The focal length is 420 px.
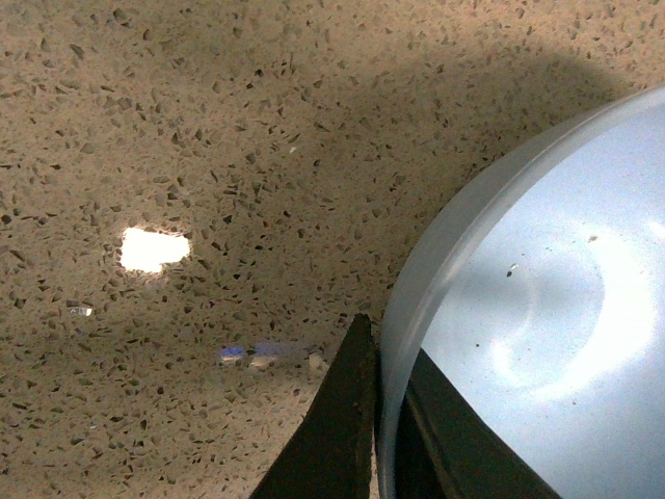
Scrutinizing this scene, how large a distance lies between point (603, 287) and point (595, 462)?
0.056 meters

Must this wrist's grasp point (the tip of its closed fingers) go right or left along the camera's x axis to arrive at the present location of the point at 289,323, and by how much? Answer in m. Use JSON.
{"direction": "left", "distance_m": 0.023}

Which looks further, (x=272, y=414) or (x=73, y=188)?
(x=272, y=414)

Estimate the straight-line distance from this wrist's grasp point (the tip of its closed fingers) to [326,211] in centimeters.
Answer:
3.8

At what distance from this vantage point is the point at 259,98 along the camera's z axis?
4.30 inches

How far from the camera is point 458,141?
0.126 meters

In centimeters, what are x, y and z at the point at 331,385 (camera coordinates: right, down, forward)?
(0.0, 2.3, 7.5)

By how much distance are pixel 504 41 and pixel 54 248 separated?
138 millimetres

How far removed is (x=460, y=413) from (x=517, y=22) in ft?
0.381

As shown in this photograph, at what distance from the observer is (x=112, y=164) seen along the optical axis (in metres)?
0.103

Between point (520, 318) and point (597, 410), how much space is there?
0.138 ft

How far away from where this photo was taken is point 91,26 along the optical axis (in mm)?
97

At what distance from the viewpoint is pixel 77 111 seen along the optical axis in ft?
0.325

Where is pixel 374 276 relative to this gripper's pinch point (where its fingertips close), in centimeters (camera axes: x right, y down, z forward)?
(0.3, -1.2, 2.6)

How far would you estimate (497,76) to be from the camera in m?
0.125

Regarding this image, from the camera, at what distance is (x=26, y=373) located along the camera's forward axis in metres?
0.107

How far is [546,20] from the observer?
0.126 m

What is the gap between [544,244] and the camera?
12.3 centimetres

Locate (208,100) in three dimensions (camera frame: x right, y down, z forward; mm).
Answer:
(-32, -40, 106)

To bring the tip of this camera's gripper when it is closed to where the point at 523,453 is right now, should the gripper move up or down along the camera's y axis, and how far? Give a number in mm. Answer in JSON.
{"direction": "down", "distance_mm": 44}

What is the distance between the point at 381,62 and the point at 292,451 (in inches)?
3.97

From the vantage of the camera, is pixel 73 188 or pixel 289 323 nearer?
pixel 73 188

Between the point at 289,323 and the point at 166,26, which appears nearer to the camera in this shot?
the point at 166,26

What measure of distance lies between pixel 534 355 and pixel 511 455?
8.3cm

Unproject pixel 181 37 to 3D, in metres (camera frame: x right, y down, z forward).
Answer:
(-0.037, -0.054, 0.102)
